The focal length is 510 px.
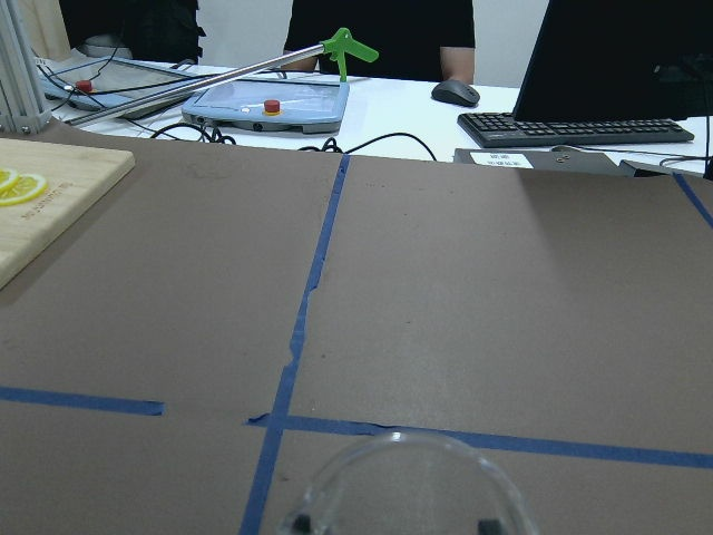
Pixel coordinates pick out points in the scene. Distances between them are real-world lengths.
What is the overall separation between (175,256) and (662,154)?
2.957 ft

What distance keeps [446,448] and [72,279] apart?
319 mm

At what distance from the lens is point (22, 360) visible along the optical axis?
34.4 cm

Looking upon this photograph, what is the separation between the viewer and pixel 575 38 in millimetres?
602

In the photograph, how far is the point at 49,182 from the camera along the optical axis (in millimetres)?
506

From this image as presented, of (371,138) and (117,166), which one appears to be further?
(371,138)

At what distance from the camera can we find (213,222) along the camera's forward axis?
0.496 metres

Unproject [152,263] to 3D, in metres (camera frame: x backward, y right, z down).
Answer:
(-0.438, -0.175, -0.002)

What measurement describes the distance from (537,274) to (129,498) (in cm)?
35.4

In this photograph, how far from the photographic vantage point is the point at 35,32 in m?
1.170

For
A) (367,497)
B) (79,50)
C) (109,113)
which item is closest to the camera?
(367,497)

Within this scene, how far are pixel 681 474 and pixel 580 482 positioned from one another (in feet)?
0.207

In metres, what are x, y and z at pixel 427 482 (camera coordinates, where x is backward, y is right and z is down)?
(-0.282, 0.038, 0.118)

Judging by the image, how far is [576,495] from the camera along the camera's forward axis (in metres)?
0.287

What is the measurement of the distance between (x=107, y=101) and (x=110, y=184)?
1.673 ft

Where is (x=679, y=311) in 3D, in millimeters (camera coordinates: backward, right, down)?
(-424, 265, 38)

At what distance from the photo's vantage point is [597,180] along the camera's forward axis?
0.618 m

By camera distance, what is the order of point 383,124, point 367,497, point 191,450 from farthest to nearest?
1. point 383,124
2. point 191,450
3. point 367,497

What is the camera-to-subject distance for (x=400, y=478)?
0.927 ft

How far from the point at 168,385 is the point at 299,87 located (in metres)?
0.862

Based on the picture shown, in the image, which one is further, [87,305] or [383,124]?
[383,124]

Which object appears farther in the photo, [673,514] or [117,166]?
[117,166]

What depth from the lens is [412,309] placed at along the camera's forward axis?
1.342 feet
